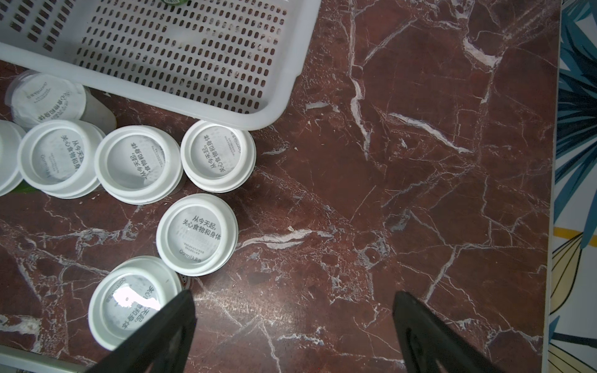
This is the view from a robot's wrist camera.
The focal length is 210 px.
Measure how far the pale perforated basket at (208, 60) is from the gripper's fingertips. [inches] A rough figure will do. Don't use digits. Twelve inches.
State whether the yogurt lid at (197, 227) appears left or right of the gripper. Left.
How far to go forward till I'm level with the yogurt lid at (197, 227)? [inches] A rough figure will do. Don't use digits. Four inches.
